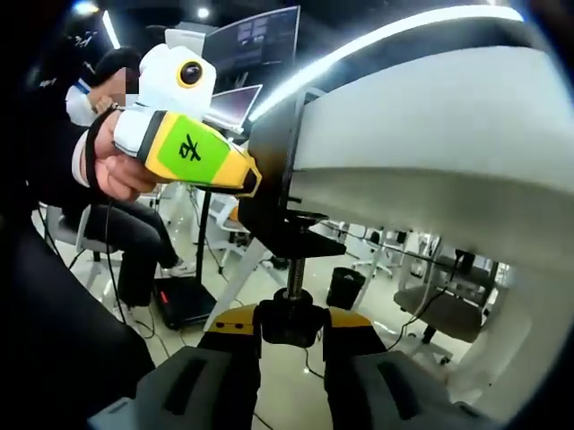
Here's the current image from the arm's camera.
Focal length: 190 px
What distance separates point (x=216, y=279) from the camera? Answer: about 1.27 m
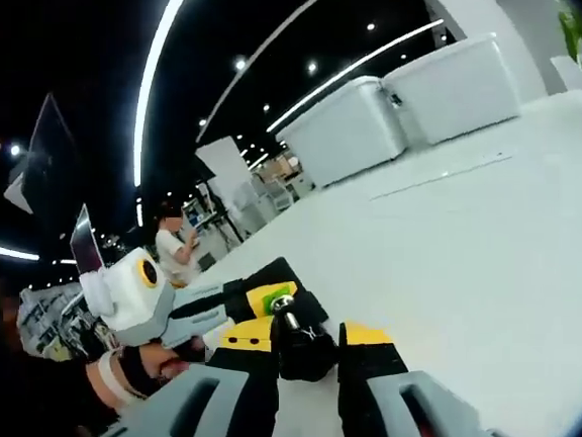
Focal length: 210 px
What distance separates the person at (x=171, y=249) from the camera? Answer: about 1.38 m
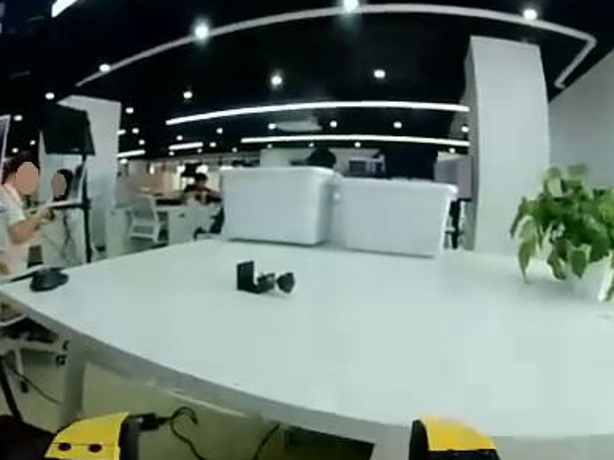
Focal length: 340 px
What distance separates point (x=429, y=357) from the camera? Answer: about 0.36 m
